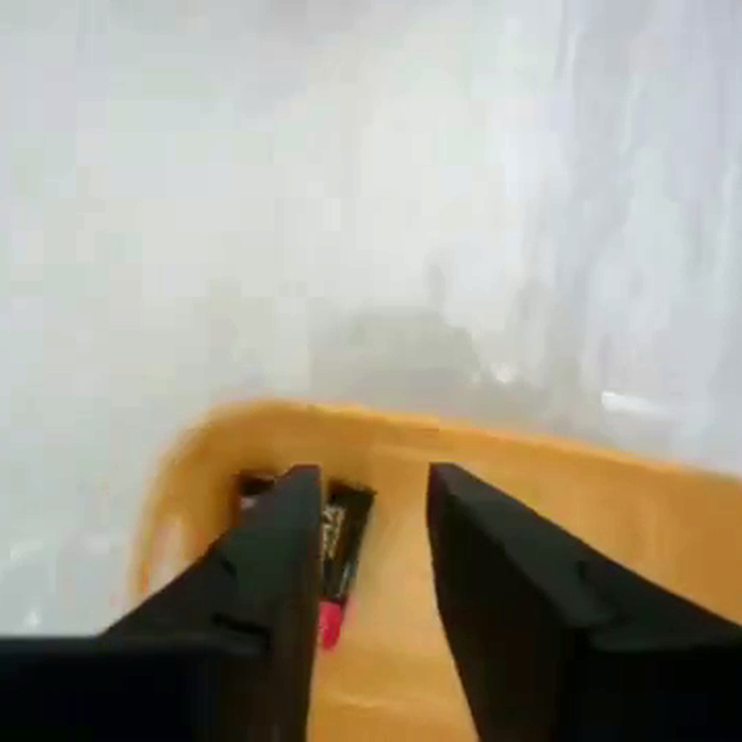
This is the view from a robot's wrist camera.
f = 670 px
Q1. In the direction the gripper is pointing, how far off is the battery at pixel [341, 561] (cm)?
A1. 8.0 cm

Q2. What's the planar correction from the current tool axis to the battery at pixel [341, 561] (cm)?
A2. 0.1 cm left, then 7.0 cm down

